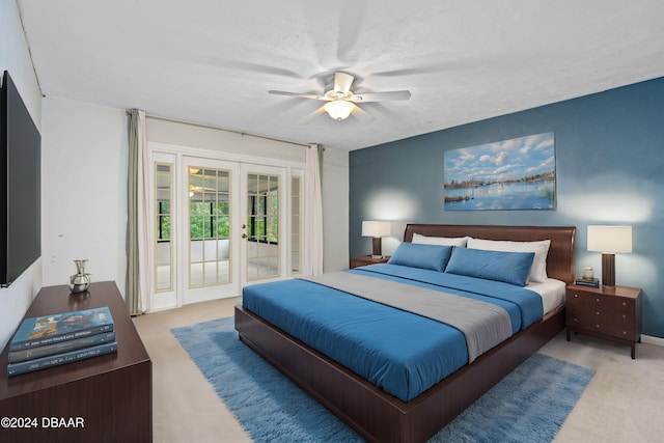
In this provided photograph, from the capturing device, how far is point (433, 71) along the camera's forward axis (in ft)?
8.96

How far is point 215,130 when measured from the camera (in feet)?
14.7

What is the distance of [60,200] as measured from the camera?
133 inches

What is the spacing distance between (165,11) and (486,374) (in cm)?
306

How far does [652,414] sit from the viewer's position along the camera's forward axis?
6.43 feet

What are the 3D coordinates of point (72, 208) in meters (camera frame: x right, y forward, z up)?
(-2.83, 3.46, 0.15)

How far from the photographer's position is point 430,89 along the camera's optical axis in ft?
10.3

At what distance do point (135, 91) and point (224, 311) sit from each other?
2655 millimetres

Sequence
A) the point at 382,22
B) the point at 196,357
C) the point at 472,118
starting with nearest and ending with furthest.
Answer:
the point at 382,22 < the point at 196,357 < the point at 472,118

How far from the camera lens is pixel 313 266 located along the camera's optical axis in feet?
17.8

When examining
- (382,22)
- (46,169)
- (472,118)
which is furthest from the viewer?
(472,118)

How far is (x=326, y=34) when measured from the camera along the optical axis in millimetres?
2195

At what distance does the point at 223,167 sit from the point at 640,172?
15.7 feet

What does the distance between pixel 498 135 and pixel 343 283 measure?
8.99 feet

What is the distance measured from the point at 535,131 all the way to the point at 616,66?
104 cm

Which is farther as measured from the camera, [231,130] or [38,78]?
[231,130]

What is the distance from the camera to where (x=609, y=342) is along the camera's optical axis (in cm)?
301

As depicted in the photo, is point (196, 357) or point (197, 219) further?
point (197, 219)

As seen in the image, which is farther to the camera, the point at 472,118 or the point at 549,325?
the point at 472,118

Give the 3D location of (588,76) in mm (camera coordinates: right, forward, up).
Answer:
(2298, 2838, 1300)

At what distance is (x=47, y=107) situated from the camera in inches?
131

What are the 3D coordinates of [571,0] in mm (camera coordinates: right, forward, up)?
(1391, 1844, 1285)

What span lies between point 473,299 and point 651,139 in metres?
2.31
